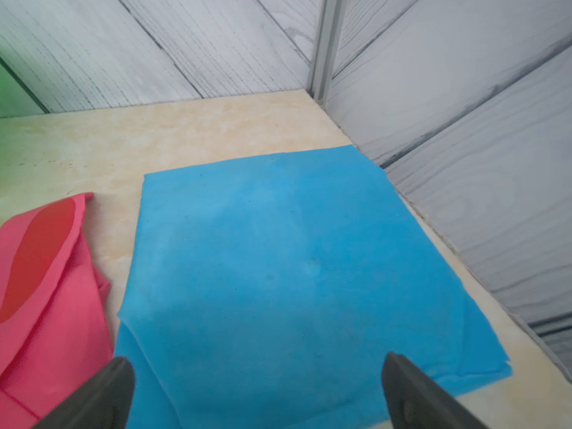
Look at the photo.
Measure the gap from the fingertips to the blue cloth at x=294, y=265. No need to be exact.

97 mm

